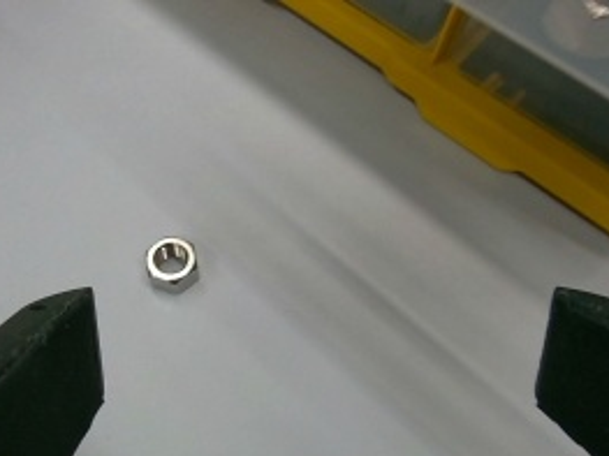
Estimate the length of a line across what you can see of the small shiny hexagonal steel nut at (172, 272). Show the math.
Physical size: about 2.4 cm
Endpoints: (172, 239), (172, 292)
Size in the image = 292 - 239 = 53 px
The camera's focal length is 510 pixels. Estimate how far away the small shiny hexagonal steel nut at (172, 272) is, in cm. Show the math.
Depth = focal length * physical size / size in the image = 510 * 2.4 / 53 = 23.1 cm
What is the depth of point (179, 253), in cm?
22.0
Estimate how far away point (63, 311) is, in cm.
8.4
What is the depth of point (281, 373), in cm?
20.3
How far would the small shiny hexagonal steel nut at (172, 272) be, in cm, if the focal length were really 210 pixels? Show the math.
Depth = focal length * physical size / size in the image = 210 * 2.4 / 53 = 9.5 cm
